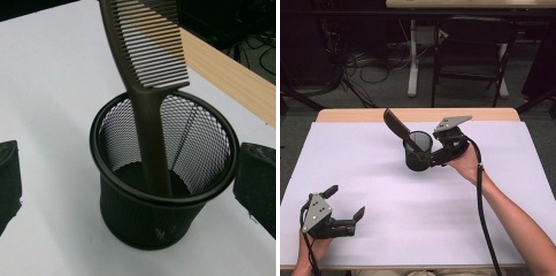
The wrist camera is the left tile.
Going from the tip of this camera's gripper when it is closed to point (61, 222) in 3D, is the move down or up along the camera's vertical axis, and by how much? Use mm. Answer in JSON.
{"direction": "down", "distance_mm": 66}

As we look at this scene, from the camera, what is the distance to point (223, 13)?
142.7 centimetres

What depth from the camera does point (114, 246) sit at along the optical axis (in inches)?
8.09

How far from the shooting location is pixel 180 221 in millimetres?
167

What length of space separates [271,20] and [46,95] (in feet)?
5.851

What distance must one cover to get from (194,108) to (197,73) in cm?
19.7

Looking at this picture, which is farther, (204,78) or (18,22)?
(18,22)

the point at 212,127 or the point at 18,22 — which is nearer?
the point at 212,127

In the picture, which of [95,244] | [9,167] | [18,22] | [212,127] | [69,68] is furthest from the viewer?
[18,22]

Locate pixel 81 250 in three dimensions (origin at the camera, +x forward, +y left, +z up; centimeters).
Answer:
(20.0, 4.7, -9.2)

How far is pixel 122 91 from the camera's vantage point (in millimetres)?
325

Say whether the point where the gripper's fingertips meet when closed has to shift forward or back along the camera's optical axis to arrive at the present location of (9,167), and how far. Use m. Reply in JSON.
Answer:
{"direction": "back", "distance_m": 0.036}

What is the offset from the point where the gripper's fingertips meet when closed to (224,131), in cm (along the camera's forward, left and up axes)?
(5.5, -6.0, 1.2)

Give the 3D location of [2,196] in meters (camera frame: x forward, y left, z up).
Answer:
(0.073, 0.042, -0.018)

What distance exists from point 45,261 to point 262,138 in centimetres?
25.4

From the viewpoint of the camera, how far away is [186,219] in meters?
0.172

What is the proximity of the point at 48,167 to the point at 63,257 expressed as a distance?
88 millimetres

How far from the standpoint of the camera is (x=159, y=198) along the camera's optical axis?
130 millimetres

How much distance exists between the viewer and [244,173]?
0.096 meters

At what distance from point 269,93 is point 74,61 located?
28.1 centimetres

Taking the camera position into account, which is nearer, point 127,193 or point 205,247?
point 127,193

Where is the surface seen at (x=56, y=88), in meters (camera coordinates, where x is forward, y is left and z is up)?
(0.319, 0.107, 0.066)

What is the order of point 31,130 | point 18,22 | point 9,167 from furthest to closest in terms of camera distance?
point 18,22 > point 31,130 > point 9,167

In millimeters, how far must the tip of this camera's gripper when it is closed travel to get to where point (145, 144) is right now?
48

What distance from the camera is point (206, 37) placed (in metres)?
1.551

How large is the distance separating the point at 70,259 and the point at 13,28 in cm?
38.4

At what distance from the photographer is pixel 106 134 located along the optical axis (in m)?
0.176
